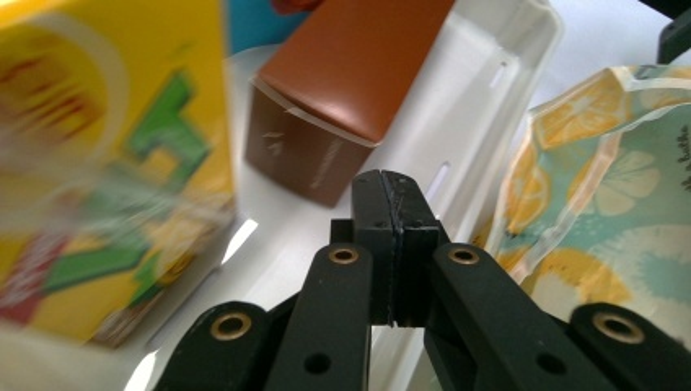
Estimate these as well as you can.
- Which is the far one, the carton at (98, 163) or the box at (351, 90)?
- the box
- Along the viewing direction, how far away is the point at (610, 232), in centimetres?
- about 12.6 cm
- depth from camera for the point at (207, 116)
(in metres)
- about 0.082 m
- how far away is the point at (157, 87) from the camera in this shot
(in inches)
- about 2.4 in
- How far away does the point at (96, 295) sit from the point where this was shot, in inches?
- about 3.3 in
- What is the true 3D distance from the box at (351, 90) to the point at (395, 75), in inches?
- about 0.8 in
